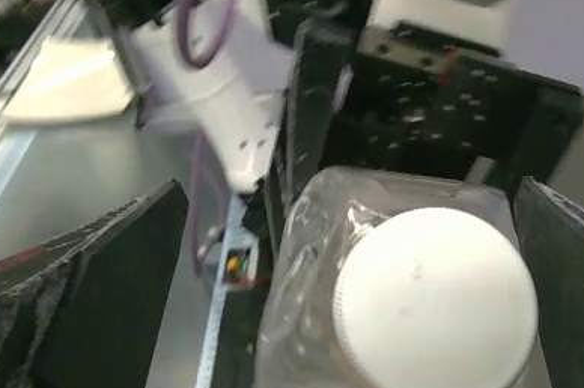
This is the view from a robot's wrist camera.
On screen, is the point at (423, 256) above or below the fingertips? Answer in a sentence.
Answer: In the camera image, the point at (423, 256) is below the fingertips.
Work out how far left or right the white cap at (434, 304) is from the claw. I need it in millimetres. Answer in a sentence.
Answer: Laterally, the white cap at (434, 304) lies away from the gripper tips by 17 millimetres to the right.
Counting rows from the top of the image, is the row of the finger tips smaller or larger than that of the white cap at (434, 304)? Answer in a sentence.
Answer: The row number is smaller for the finger tips.
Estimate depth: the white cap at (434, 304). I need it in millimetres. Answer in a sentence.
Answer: The camera depth at the white cap at (434, 304) is 113 millimetres.
